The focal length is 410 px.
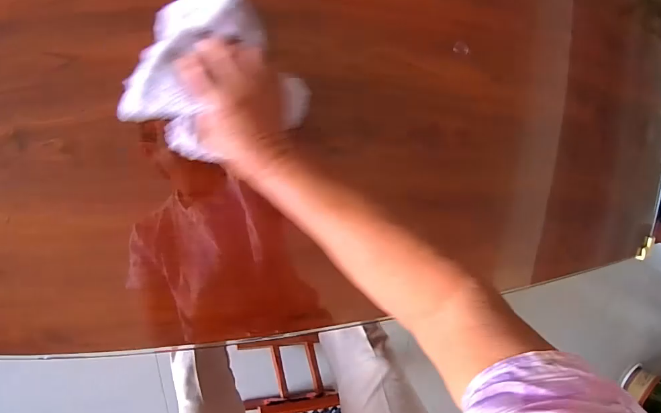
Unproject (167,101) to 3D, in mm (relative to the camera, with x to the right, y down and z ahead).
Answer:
(-155, -98, 358)

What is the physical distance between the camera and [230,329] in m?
0.752

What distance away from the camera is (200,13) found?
0.348 m

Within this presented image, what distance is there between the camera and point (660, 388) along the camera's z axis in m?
2.089

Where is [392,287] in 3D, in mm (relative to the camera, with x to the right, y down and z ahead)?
(50, 67, 332)

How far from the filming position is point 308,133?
465mm

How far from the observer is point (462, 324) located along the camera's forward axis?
293 mm

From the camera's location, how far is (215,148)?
390mm

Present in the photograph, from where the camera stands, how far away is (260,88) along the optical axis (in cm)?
37.0

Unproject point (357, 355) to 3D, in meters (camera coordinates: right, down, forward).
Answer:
(0.046, 0.271, 0.718)

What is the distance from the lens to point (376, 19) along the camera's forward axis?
45.4cm

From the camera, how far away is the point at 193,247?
0.806 meters
